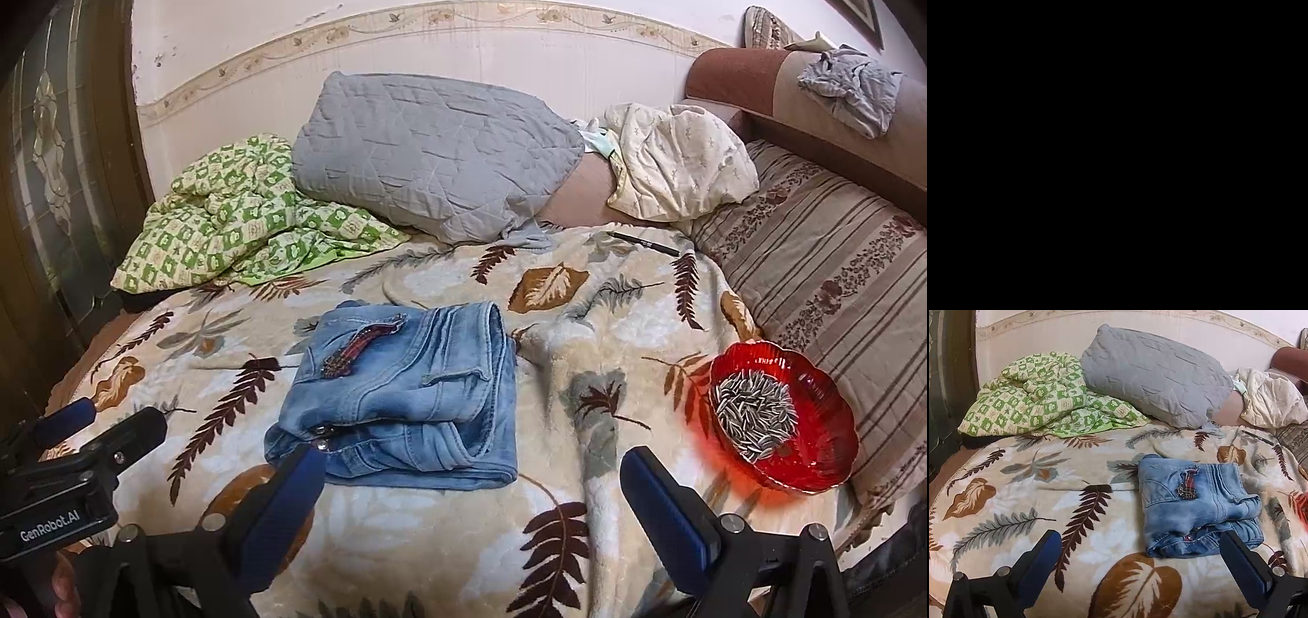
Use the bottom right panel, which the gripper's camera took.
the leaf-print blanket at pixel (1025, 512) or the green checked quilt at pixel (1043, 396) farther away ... the green checked quilt
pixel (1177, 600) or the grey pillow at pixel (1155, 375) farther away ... the grey pillow at pixel (1155, 375)
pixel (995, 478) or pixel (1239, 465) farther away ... pixel (1239, 465)
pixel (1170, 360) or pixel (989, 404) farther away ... pixel (1170, 360)
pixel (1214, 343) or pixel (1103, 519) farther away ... pixel (1214, 343)
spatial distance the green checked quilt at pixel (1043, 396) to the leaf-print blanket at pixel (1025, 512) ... 41.3 cm
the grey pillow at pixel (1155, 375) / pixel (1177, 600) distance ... 63.6 cm
